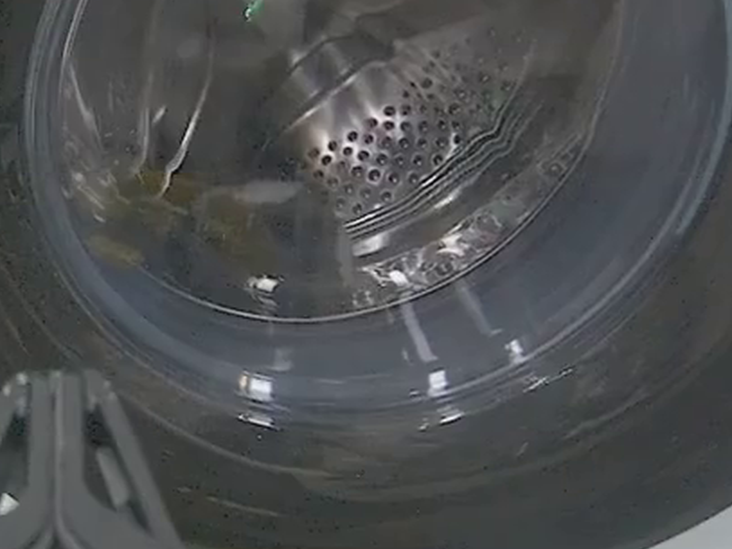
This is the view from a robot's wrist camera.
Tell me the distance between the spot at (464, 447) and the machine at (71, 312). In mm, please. 210 millimeters
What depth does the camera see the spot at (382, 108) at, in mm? 462 millimeters
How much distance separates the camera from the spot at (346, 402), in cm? 49.8 centimeters
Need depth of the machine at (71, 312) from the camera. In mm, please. 439 millimeters
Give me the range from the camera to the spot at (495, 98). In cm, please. 46.7 centimeters
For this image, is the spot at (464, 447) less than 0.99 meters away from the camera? yes
